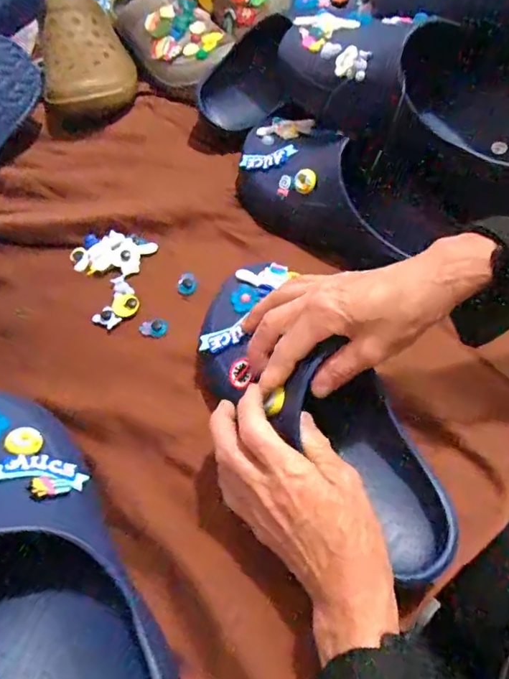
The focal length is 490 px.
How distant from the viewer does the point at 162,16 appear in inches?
24.59

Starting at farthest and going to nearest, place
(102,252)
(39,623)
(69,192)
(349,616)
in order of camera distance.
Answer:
(69,192), (102,252), (39,623), (349,616)

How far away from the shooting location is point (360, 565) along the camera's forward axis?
11.49 inches

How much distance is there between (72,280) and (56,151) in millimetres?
218

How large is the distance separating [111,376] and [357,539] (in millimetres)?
266

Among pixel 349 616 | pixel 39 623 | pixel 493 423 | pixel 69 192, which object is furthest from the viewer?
pixel 69 192

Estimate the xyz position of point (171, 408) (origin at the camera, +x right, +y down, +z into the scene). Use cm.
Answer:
(-7.2, 6.0, 43.9)

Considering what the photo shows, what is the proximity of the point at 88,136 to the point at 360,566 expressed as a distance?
1.948ft

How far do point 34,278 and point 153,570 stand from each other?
31.8 cm

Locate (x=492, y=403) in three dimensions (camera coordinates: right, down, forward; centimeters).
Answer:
(20.7, 5.5, 41.3)

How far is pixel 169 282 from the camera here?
1.649 ft

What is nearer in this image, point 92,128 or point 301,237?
point 301,237

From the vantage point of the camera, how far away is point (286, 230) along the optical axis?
0.521 m

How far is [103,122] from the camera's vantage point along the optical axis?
0.631 meters

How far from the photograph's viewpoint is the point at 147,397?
0.447 metres

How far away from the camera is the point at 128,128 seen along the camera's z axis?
0.650 metres

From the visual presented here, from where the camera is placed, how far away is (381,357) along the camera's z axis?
314mm

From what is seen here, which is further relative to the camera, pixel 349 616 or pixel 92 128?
pixel 92 128

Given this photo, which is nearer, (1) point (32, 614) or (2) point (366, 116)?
(1) point (32, 614)

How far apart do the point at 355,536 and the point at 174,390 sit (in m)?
0.212

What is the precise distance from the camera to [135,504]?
0.398 metres

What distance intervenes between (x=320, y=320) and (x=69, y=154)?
465mm

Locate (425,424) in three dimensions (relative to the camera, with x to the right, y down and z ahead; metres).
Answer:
(0.144, 0.071, 0.406)
